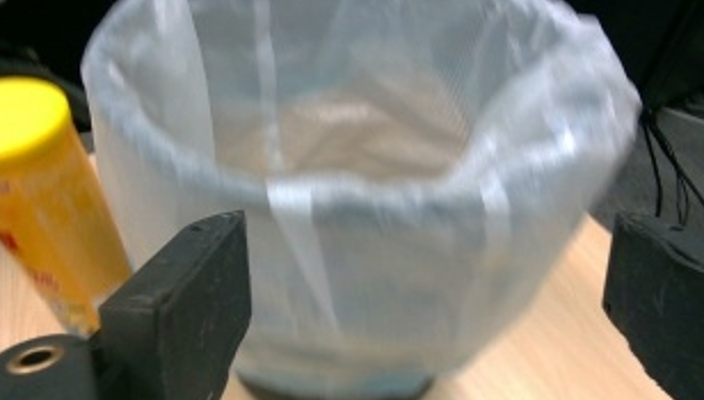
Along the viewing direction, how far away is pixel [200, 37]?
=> 29.4 centimeters
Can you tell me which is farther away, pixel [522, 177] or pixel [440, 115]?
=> pixel [440, 115]
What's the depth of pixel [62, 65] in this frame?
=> 107.8 centimeters
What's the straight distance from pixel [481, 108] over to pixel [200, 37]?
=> 17.9 centimeters
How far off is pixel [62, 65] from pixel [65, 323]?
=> 88.4 centimeters
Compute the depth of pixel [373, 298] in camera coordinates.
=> 18.0 centimeters
